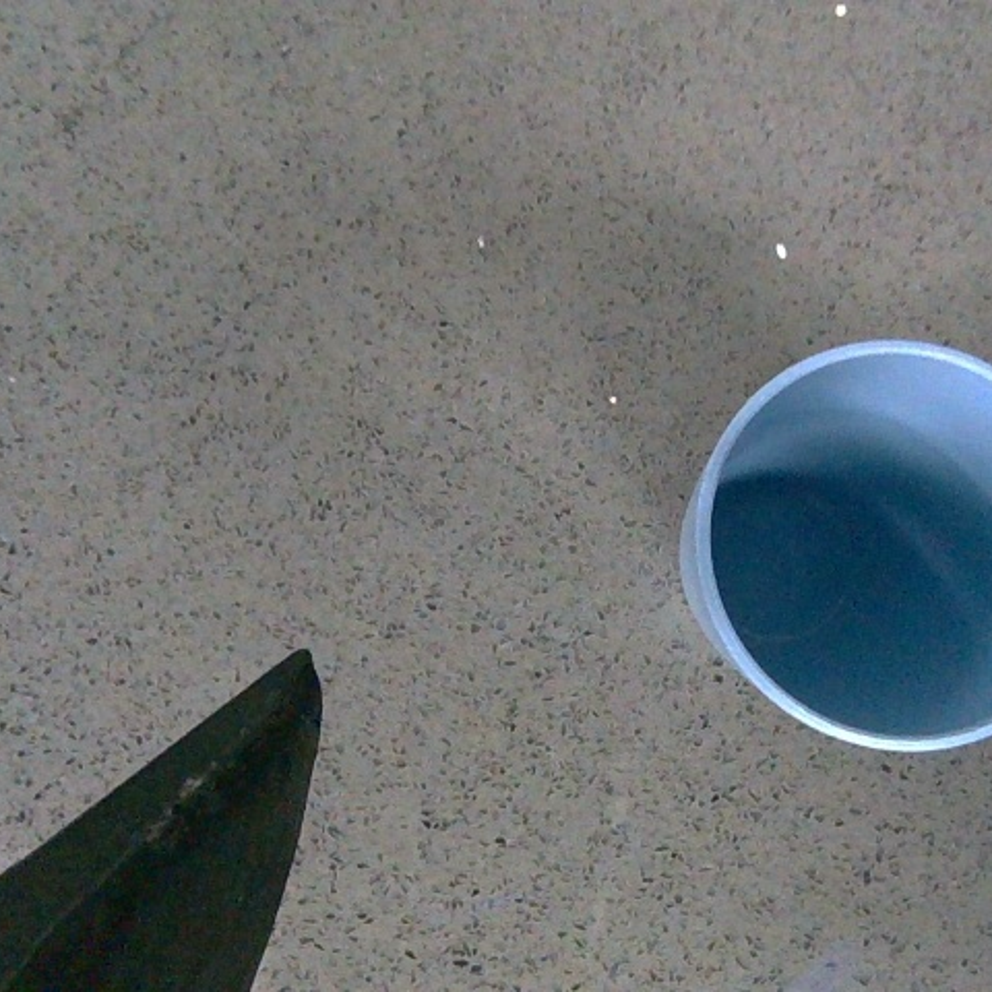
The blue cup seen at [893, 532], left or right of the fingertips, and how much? Approximately 8.3 cm to the right.
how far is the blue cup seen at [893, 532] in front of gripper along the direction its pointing Around 12.6 cm forward.
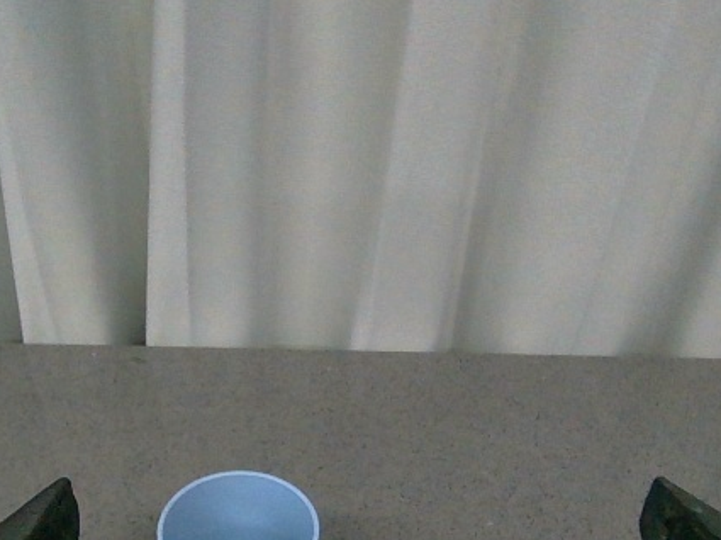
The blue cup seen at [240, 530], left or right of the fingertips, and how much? Approximately 3.6 cm to the left.
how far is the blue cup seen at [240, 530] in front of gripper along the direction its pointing Around 20.3 cm forward.
